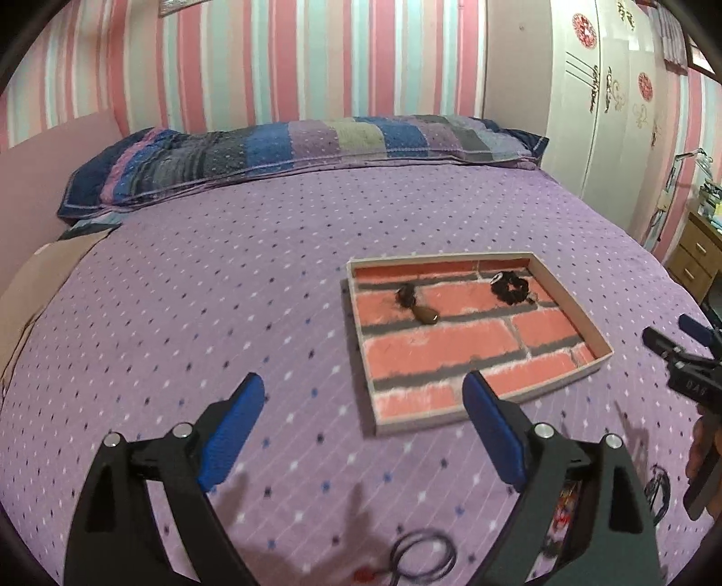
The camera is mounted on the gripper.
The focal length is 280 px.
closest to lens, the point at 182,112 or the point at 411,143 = the point at 411,143
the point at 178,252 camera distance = 50.3 cm
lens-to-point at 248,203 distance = 68.5 cm
